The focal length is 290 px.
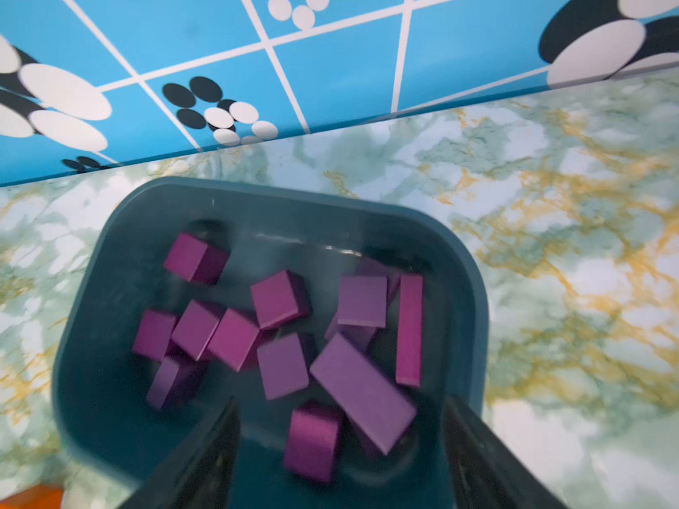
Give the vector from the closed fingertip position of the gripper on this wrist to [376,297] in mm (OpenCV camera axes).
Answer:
(24, -24, 80)

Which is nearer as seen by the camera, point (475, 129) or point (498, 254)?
point (498, 254)

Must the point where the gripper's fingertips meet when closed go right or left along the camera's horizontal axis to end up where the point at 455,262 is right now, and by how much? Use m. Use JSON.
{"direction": "right", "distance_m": 0.060}

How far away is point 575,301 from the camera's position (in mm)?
185

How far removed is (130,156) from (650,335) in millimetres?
452

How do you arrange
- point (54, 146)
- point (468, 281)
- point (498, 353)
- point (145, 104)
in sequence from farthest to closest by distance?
point (54, 146) > point (145, 104) > point (498, 353) > point (468, 281)

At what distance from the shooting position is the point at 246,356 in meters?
0.187

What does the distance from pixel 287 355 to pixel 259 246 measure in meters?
0.089

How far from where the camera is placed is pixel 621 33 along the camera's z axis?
0.198 m

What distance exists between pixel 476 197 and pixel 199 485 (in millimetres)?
216

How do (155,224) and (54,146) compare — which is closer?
(155,224)

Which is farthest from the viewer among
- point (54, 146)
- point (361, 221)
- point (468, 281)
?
point (54, 146)

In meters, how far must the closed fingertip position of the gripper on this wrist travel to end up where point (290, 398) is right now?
0.118

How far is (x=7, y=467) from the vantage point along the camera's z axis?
238mm

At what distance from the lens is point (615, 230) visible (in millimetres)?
189

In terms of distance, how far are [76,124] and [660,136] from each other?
46.7 centimetres

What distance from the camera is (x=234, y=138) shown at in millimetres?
280

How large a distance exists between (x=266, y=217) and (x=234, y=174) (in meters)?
0.087

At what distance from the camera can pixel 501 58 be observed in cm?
21.2

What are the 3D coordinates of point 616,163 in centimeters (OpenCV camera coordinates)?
(18.9, -5.8, 19.8)

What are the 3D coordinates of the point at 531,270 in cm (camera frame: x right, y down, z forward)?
(12.8, 1.0, 19.4)

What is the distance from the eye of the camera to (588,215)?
194mm

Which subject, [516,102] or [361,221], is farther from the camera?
[516,102]

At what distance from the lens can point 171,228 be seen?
0.727ft

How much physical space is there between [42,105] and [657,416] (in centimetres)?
48.4

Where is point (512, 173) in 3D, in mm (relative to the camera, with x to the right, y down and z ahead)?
(126, -55, 210)

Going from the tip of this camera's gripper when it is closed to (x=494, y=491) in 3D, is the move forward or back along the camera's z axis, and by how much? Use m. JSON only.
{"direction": "back", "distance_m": 0.033}
